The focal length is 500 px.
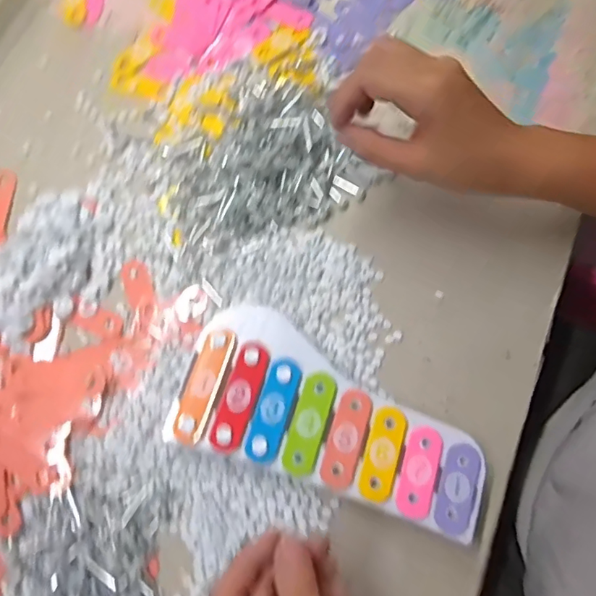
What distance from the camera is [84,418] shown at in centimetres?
39.3

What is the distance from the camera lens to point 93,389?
15.58 inches

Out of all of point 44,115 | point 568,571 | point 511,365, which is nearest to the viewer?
point 568,571

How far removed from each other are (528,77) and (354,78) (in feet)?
0.859

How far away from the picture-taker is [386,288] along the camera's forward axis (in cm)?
42.8

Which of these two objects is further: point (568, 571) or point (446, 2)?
point (446, 2)

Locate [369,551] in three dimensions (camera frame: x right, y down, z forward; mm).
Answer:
(52, 185, 365)

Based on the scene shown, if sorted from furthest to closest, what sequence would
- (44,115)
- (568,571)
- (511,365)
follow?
(44,115), (511,365), (568,571)

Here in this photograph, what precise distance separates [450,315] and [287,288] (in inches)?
5.50

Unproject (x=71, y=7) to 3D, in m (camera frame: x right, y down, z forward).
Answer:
(-0.231, -0.297, 0.512)

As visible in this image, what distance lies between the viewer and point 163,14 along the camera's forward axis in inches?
19.90

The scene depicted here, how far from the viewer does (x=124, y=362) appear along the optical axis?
0.406 m

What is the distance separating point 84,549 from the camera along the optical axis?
360 mm

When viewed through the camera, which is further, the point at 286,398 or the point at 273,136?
the point at 273,136

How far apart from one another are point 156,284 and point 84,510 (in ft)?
0.598

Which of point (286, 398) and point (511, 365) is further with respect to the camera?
point (511, 365)

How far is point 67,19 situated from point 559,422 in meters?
0.629

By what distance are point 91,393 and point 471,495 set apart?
0.293 metres

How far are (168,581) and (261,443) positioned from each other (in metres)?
0.129

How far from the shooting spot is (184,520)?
14.92 inches

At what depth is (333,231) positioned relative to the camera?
43.6cm

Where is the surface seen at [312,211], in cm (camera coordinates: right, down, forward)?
(1.2, -7.5, 43.6)

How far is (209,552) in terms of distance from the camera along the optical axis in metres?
0.373
